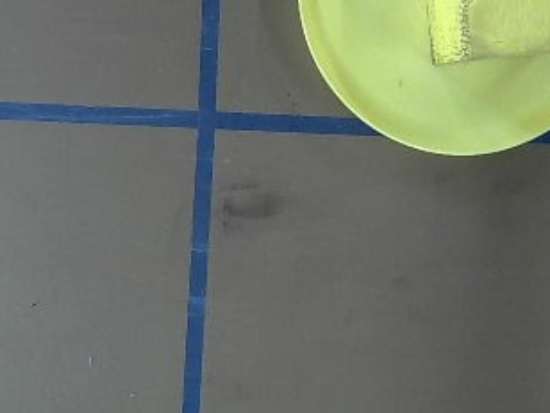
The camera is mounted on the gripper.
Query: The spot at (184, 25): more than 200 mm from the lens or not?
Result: yep
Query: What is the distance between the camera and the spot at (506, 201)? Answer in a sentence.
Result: Measured from the camera, the spot at (506, 201) is 489 mm away.
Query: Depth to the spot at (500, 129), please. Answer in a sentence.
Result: From where the picture was taken, the spot at (500, 129) is about 470 mm away.
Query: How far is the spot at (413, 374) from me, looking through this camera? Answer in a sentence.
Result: The range from the camera to the spot at (413, 374) is 495 mm.
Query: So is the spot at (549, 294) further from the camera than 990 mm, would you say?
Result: nope
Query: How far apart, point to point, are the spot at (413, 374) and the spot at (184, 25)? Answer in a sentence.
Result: The direct distance between the spot at (413, 374) and the spot at (184, 25) works out to 242 mm.
